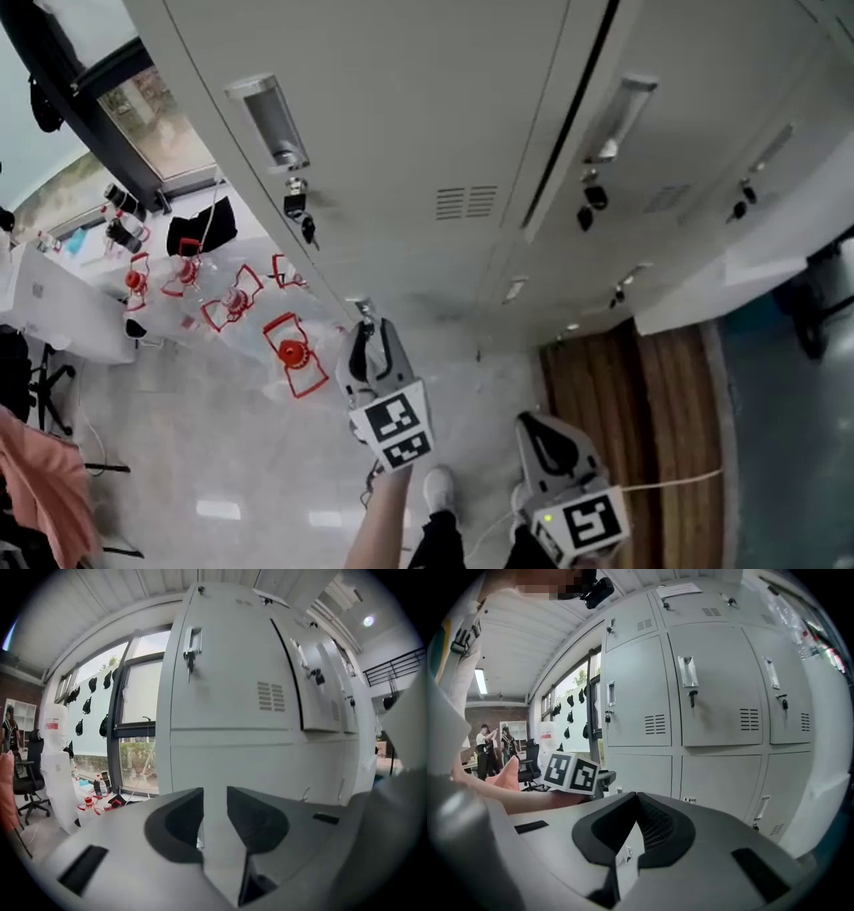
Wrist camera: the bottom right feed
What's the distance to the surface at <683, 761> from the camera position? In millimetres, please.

~292 mm

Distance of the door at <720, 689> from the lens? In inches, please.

~8.7 in

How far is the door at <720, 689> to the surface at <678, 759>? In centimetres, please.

~24.2 cm

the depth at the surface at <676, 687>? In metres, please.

~0.279 m

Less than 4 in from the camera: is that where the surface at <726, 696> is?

no

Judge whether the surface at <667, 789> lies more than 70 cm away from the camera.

no

